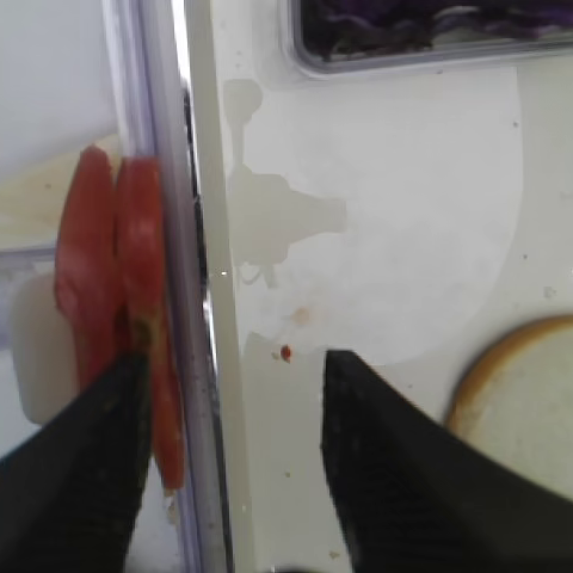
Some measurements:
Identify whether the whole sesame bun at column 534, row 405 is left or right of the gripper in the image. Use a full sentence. In the photo, the whole sesame bun at column 534, row 405 is found to the right of the gripper.
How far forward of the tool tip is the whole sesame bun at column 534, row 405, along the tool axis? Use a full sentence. The axial distance from the jaws to the whole sesame bun at column 534, row 405 is 0.069 meters.
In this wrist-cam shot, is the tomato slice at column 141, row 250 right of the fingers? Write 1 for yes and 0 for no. 0
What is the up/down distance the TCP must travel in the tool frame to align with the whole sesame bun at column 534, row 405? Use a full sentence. According to the wrist camera, the whole sesame bun at column 534, row 405 sits relative to the claw's center line at 0.052 meters down.
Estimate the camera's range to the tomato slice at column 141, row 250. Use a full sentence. The distance from the camera to the tomato slice at column 141, row 250 comes out to 0.141 meters.
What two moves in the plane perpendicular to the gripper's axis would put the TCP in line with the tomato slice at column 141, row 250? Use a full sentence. The sideways and vertical offset from the gripper's axis to the tomato slice at column 141, row 250 is 0.023 meters left and 0.021 meters up.
